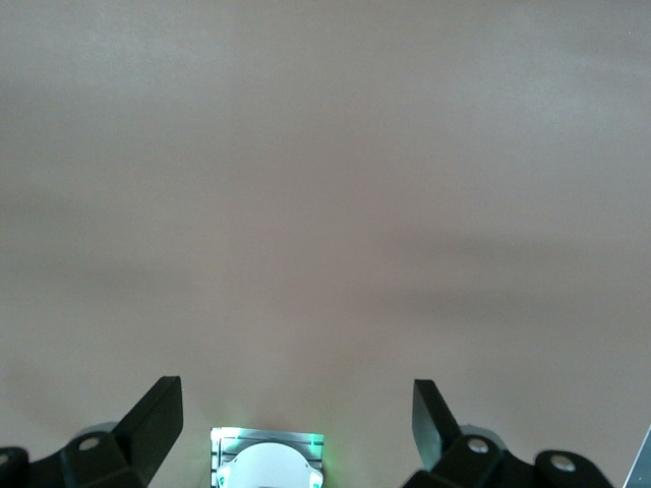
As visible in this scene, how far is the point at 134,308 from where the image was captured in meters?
0.60

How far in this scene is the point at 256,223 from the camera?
0.57 meters

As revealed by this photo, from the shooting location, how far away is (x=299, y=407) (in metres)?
0.66

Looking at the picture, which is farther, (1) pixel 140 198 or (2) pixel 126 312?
(2) pixel 126 312

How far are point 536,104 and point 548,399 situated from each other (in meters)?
0.48

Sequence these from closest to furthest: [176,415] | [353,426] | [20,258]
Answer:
[176,415], [20,258], [353,426]

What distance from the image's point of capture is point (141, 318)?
0.61 metres

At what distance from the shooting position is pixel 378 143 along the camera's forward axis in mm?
542

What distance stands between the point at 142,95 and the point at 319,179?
25.9 centimetres

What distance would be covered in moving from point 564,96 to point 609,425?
570 millimetres

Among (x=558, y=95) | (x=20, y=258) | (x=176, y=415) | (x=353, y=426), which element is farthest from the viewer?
(x=353, y=426)

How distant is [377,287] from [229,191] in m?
0.26

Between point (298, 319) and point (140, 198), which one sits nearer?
point (140, 198)

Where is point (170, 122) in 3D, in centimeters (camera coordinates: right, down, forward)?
(-21.2, -16.6, 52.7)

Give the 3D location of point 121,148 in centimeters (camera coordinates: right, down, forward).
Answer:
(-28.3, -13.2, 53.5)

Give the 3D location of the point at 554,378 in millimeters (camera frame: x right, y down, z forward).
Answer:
(382, 224, 656)

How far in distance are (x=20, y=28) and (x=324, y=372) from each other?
63.1 cm

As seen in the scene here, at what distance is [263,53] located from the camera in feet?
1.66

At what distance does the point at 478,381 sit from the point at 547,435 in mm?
177

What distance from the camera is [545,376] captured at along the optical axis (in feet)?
2.15

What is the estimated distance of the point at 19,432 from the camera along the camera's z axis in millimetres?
661

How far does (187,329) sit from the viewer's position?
61.5 centimetres

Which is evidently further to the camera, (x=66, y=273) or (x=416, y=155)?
(x=66, y=273)
